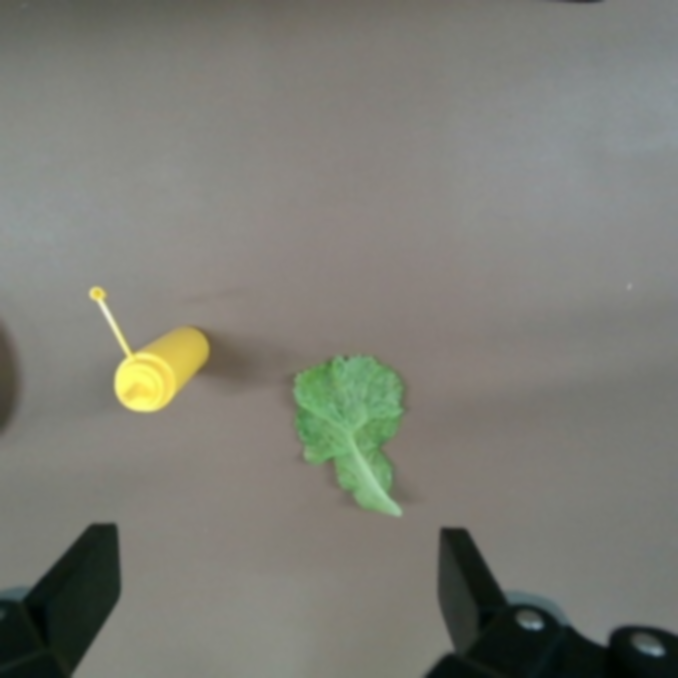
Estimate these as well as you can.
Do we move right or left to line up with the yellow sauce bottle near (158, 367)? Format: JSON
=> {"result": "left"}
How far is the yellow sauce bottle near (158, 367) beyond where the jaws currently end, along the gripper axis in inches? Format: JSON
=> {"result_in": 10.2}
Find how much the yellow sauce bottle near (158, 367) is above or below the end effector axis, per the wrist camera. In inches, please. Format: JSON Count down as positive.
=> {"down_in": -0.4}
